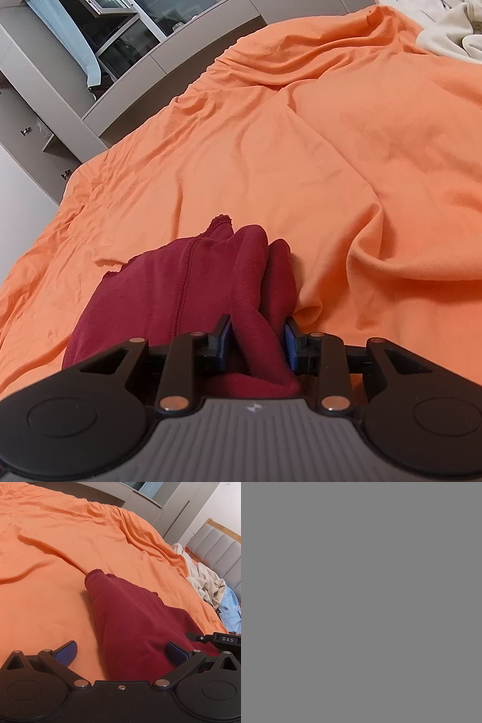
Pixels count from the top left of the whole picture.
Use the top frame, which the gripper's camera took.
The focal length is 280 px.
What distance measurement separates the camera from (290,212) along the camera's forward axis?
25.5 cm

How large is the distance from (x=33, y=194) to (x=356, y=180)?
2.278 m

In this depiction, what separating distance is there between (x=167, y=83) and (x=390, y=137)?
1.850 metres

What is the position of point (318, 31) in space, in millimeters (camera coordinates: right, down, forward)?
(179, -517, 505)

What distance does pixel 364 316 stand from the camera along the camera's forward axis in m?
0.149

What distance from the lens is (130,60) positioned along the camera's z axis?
1983mm

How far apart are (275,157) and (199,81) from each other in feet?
1.972

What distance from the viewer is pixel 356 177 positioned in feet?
0.722

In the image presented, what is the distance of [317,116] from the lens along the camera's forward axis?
1.037ft

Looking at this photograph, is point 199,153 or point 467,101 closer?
point 467,101

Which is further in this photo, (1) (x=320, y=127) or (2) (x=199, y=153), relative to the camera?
(2) (x=199, y=153)

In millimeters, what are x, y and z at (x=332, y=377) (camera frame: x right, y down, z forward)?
(24, 37, 65)

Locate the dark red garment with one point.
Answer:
[185,288]

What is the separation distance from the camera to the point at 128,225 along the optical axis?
525mm

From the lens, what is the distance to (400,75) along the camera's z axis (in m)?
0.259

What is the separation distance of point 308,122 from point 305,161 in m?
0.073

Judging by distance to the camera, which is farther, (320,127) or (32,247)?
(32,247)

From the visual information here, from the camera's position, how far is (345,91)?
313 millimetres

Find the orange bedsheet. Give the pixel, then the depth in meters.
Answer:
[419, 178], 0.188 meters
